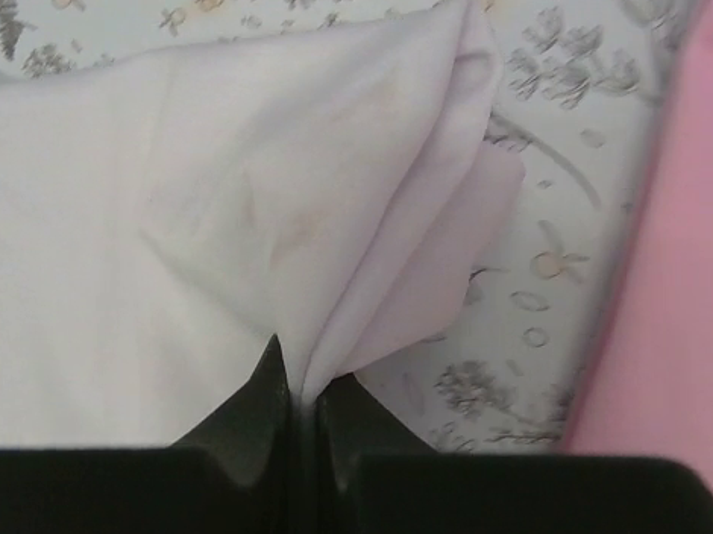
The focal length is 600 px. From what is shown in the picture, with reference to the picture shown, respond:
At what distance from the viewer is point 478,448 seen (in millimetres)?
190

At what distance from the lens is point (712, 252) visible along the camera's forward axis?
0.548 ft

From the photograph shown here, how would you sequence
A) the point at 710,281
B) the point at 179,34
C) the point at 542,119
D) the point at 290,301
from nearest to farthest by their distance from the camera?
the point at 290,301
the point at 710,281
the point at 542,119
the point at 179,34

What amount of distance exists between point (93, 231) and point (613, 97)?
0.577ft

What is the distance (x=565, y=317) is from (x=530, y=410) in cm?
3.1

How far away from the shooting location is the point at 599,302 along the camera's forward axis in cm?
18.7

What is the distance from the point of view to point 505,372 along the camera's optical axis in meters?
0.190

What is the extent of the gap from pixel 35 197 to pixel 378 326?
0.150 meters

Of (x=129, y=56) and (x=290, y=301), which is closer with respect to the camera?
(x=290, y=301)

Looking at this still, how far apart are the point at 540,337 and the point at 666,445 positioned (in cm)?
4.4

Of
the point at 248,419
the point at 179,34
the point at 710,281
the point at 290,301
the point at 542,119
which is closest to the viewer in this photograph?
the point at 248,419

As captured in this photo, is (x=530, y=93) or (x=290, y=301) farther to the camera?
(x=530, y=93)

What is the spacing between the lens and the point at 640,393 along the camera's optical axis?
0.167 metres

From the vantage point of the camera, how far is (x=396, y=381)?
0.642 feet

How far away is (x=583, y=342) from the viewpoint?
0.614 ft

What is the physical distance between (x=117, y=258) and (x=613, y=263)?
15.9 centimetres

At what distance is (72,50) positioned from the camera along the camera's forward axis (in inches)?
8.82

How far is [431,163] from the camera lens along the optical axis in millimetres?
130

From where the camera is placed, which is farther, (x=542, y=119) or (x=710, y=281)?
(x=542, y=119)

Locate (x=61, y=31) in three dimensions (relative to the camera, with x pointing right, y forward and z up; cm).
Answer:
(-11.6, 22.5, 9.3)

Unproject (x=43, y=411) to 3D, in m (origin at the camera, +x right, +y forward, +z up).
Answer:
(-0.110, 0.201, -0.051)

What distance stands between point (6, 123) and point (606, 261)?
21.2 cm

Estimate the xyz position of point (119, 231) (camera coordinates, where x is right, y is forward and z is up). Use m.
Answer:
(-0.081, 0.197, 0.012)
